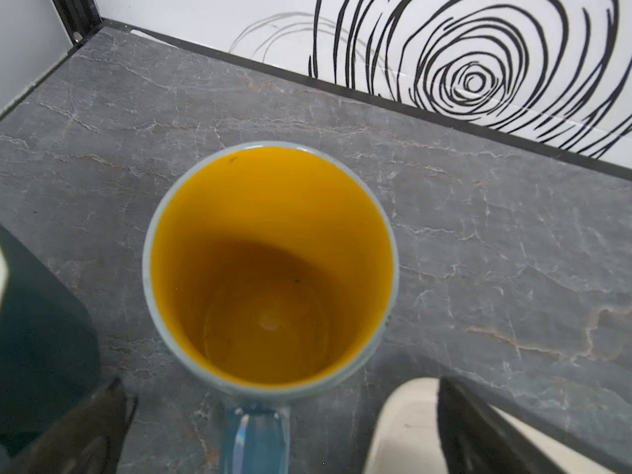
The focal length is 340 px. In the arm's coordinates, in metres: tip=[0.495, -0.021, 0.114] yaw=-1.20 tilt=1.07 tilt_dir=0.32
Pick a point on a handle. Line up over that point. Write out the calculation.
Handle: pixel (254, 454)
Spot straight below the gripper: (280, 394)
Offset right in the image ≈ -0.007 m
Offset up in the image ≈ -0.012 m
Image right, in the arm's axes = (cos(yaw), sin(yaw)) = (cos(-1.20), sin(-1.20)) = (0.362, -0.932)
Image up, in the arm's axes = (-sin(yaw), cos(yaw)) = (0.932, 0.362)
Move = offset right × image right + offset up × image up = -0.007 × (0.362, -0.932) + (-0.012) × (0.932, 0.362) = (-0.014, 0.002) m
Goal = tip + move = (0.495, -0.021) + (-0.014, 0.002) = (0.481, -0.019) m
Distance to move = √((-0.014)² + 0.002²) = 0.014 m
Already lined up (within 0.02 m)? 0.014 < 0.02, so yes
